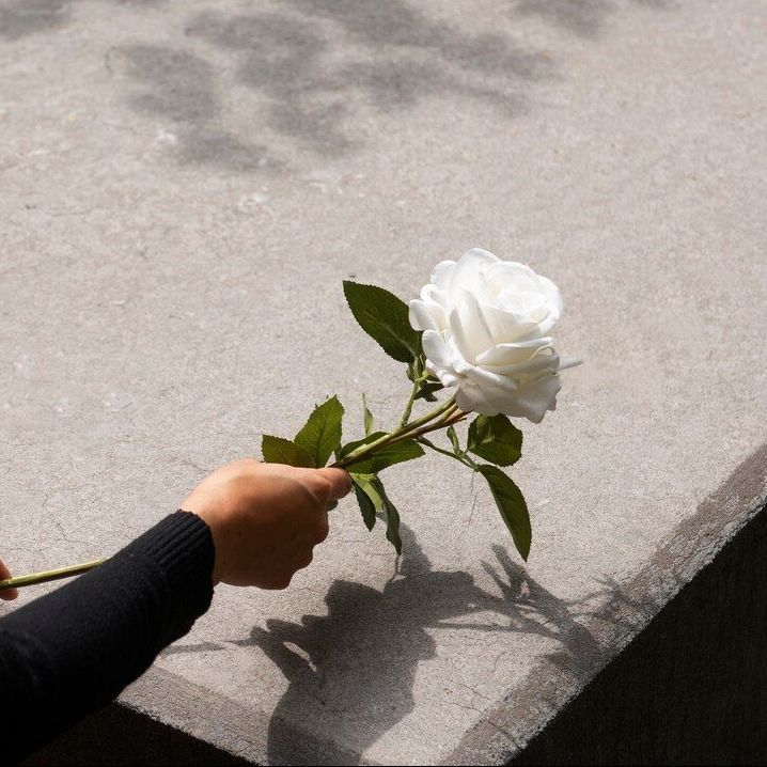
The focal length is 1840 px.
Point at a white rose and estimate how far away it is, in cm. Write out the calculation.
Pixel: (491, 333)
Edge pixels: (451, 261), (538, 421)
Span in pixels = √((538 − 451)² + (421 − 261)²) = 182 px
Real span ≈ 11.9 cm
Depth = focal length × real span ÷ span in pixels = 1840 × 11.9 ÷ 182 = 120.3 cm
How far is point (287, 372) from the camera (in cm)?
164.7
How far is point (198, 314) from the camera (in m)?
1.737
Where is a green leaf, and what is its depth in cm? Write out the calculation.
Pixel: (510, 506)
Edge pixels: (486, 464), (527, 559)
Span in pixels = √((527 − 486)² + (559 − 464)²) = 103 px
Real span ≈ 7.3 cm
Depth = focal length × real span ÷ span in pixels = 1840 × 7.3 ÷ 103 = 130.4 cm
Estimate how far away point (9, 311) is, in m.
1.734
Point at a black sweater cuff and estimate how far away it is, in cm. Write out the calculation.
Pixel: (178, 568)
Edge pixels: (172, 514), (185, 632)
Span in pixels = √((185 − 172)² + (632 − 514)²) = 119 px
Real span ≈ 7.7 cm
Depth = focal length × real span ÷ span in pixels = 1840 × 7.7 ÷ 119 = 119.1 cm
